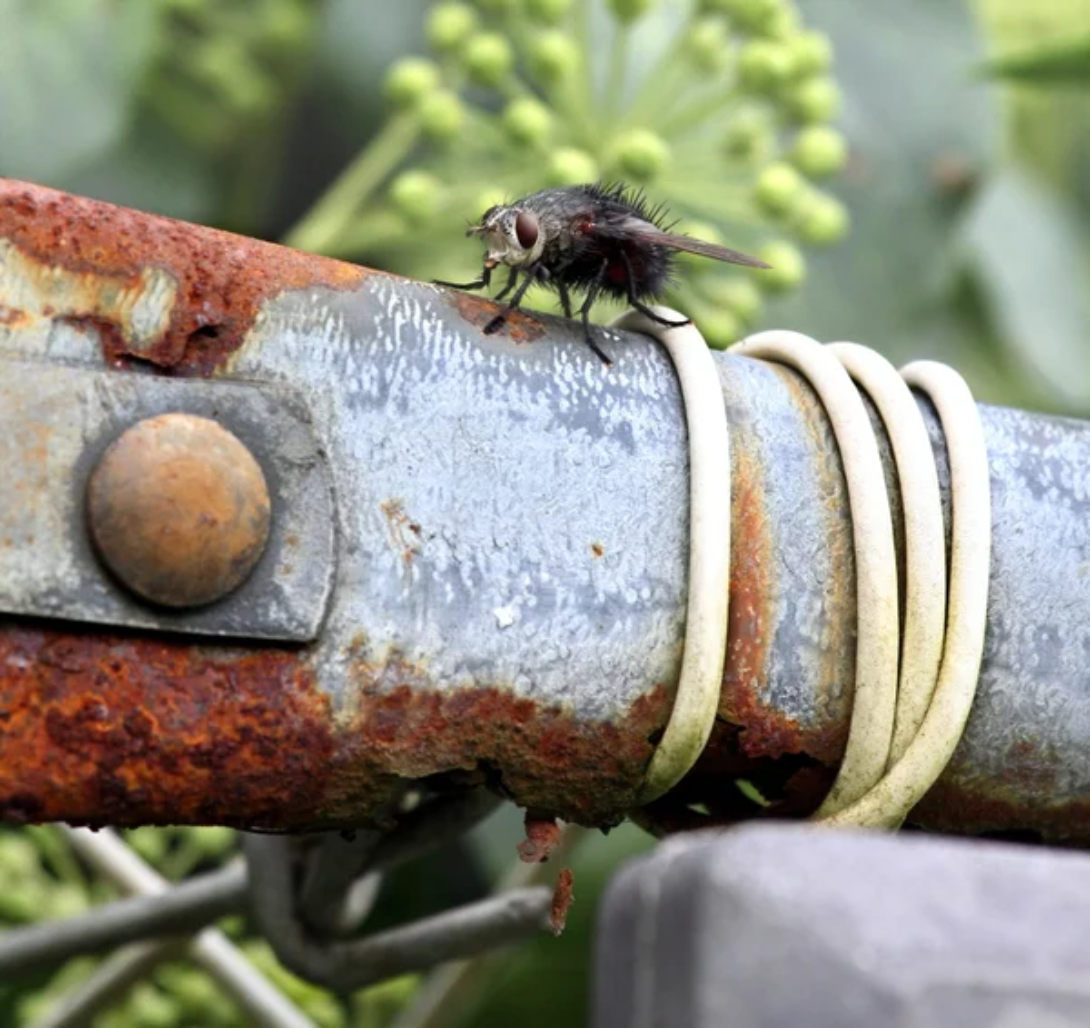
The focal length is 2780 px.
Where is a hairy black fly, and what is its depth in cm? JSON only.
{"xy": [584, 249], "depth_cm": 17.6}
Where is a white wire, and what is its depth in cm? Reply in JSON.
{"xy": [934, 620], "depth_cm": 15.5}
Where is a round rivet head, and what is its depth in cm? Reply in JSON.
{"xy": [178, 509], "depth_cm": 13.9}
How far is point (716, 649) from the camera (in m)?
0.15
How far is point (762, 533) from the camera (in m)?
0.15
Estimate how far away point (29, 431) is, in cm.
13.8
